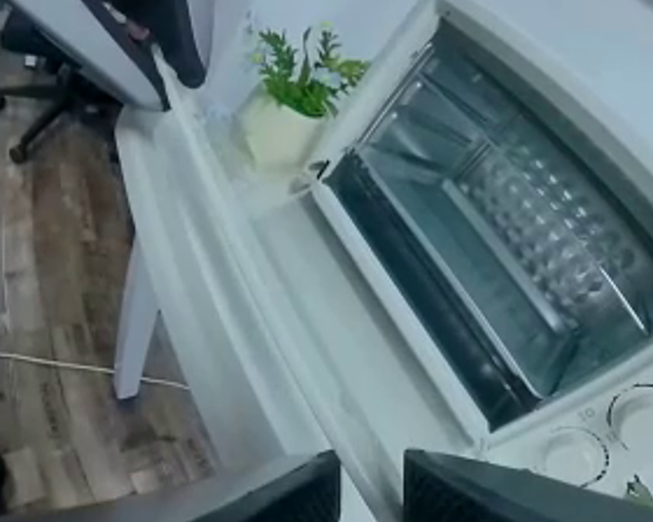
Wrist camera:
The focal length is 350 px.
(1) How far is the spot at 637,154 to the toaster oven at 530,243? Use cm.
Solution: My estimate is 29.3 cm.
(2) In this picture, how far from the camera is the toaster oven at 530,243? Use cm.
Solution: The toaster oven at 530,243 sits about 44.6 cm away.
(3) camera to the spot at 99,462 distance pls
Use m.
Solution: Maybe 0.706 m.
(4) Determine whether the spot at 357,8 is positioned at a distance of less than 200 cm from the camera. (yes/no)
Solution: Yes.
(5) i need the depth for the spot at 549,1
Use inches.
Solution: The depth is 21.8 in.
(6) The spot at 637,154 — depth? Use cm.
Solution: Around 17.1 cm.
